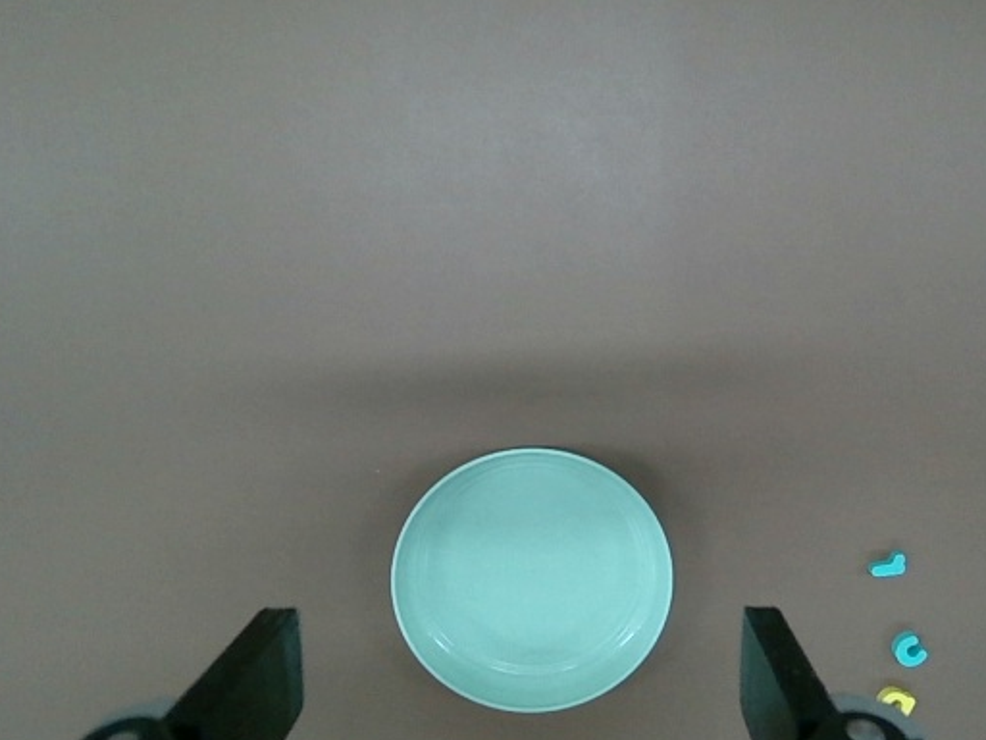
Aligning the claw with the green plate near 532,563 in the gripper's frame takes 2cm left and 13cm down.
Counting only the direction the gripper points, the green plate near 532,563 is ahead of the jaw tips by 37cm.
